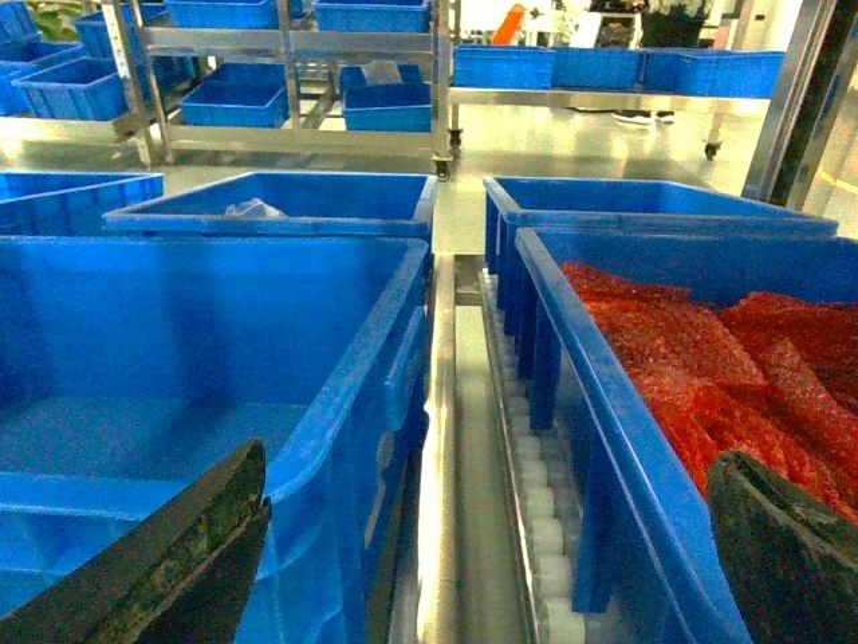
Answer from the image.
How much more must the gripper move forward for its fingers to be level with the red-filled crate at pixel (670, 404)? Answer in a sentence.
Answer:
For the fingertips to be even with the red-filled crate at pixel (670, 404), the arm must advance 0.206 metres.
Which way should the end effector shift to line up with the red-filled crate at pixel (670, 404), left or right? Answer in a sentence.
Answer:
Compared with the jaws, the red-filled crate at pixel (670, 404) is off to the right.
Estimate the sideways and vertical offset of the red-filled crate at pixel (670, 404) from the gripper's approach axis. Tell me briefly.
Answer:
You'd move 0.138 metres right and 0.146 metres down.
